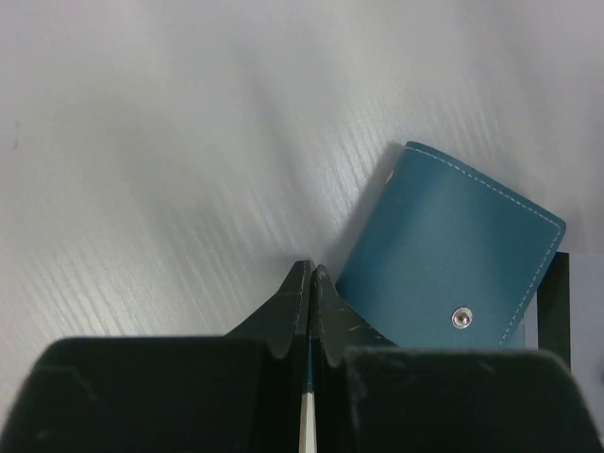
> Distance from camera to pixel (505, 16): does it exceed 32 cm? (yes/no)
no
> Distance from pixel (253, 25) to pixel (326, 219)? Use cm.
7.4 cm
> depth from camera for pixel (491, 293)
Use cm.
14.4 cm
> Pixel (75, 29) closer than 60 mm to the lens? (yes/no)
no
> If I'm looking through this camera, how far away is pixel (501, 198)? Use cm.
13.8 cm
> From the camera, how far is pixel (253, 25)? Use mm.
128 mm
